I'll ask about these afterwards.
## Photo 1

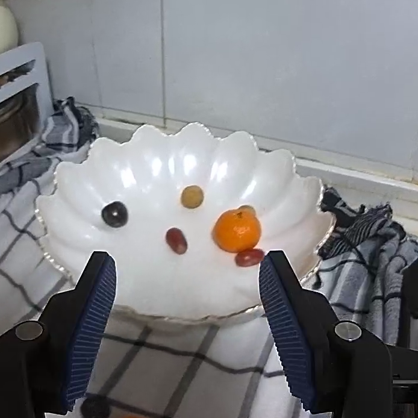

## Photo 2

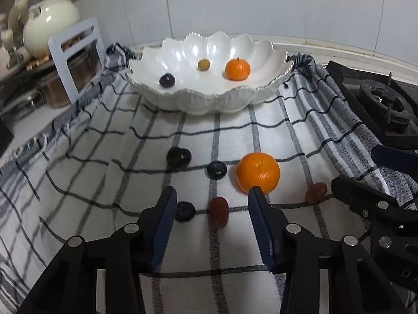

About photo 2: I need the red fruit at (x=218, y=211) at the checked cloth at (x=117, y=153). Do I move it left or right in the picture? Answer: left
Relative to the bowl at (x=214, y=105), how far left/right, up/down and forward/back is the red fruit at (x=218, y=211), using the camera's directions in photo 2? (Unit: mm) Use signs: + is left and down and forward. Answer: [-3, 109, -69]
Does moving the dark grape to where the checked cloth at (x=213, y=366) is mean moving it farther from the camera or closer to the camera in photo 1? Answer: closer
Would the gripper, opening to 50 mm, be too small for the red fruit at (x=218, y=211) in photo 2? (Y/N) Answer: N
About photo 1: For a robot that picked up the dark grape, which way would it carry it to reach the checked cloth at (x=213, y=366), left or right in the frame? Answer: right
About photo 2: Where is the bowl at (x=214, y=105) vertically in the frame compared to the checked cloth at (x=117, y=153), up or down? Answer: up
